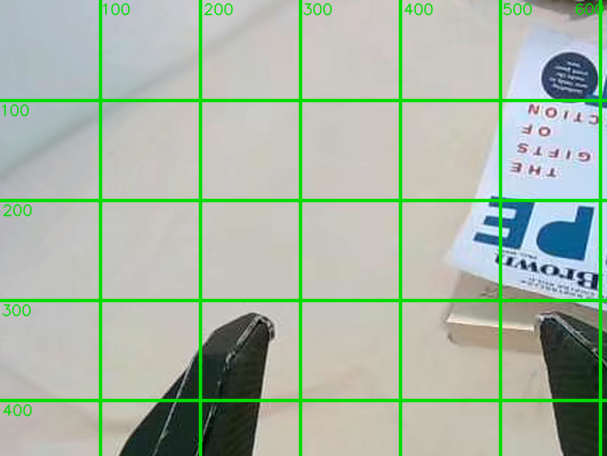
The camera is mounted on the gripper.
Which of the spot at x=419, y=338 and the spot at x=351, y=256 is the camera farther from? the spot at x=351, y=256
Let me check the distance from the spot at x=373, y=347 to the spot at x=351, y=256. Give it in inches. 3.2 inches
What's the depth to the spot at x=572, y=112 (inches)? 12.5 inches
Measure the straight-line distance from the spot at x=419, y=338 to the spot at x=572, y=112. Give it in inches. 6.2 inches
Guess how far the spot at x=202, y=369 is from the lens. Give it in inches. 3.4 inches
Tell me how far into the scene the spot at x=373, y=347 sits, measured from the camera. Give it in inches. 12.6 inches
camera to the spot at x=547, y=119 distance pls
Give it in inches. 12.6 inches
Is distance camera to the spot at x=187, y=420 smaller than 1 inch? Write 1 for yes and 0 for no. 0
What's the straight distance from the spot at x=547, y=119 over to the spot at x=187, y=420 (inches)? 11.9 inches
